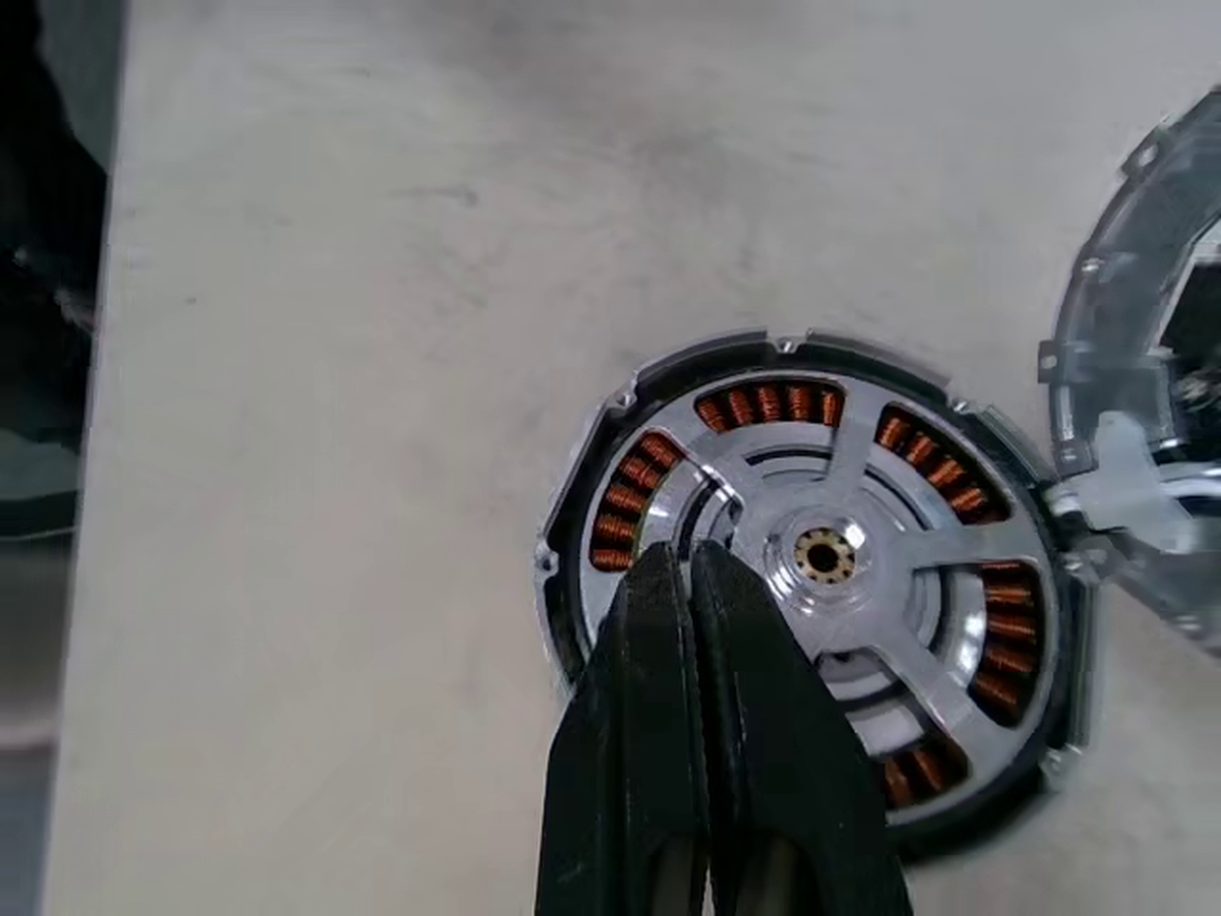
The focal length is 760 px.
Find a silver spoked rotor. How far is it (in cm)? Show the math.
Position in the image: (842, 571)
Edges: (618, 444), (1048, 695)
Apparent size = √((1048 - 618)² + (695 - 444)²) = 498 px
True size ≈ 7.3 cm
Depth = focal length × true size / apparent size = 760 × 7.3 / 498 = 11.1 cm
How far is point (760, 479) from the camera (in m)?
0.120
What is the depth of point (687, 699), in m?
0.069
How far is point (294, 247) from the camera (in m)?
0.156
